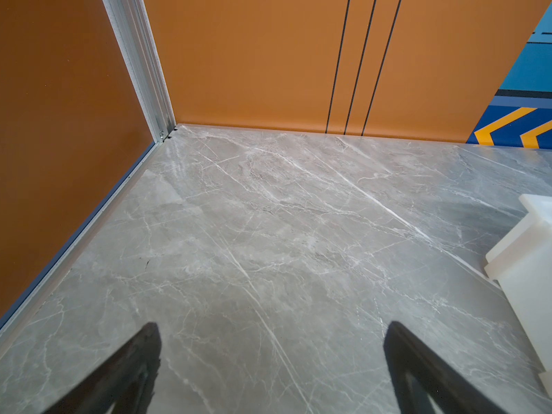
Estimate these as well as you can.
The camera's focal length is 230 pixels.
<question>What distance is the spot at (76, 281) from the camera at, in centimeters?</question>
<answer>23.5 cm</answer>
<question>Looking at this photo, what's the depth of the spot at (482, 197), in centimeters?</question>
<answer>32.3 cm</answer>
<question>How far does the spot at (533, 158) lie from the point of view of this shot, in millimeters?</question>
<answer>387 mm</answer>
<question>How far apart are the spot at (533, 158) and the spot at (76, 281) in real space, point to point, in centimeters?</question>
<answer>67.1 cm</answer>
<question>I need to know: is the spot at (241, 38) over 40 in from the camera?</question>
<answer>no</answer>
